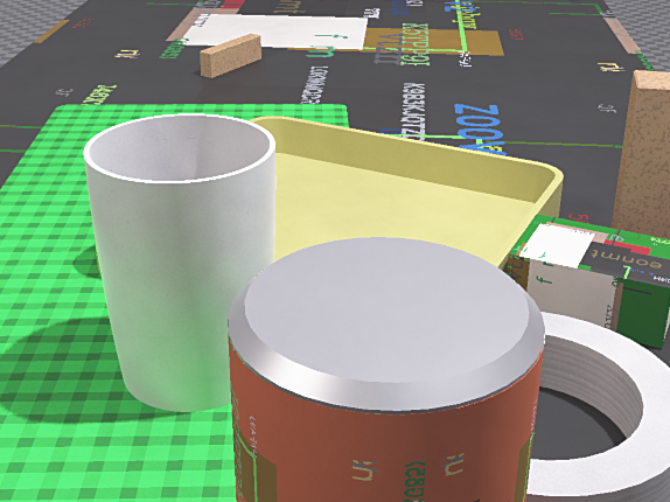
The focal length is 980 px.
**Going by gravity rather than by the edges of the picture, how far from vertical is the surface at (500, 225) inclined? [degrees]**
90

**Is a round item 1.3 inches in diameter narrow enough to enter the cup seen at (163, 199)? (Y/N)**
Y.

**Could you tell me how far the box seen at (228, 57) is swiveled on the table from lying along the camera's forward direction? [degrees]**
33

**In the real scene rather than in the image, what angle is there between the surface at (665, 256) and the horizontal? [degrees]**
0

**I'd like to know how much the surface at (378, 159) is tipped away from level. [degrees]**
90

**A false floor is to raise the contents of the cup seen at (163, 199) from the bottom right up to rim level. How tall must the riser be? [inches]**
3.6

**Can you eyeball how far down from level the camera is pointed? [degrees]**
28

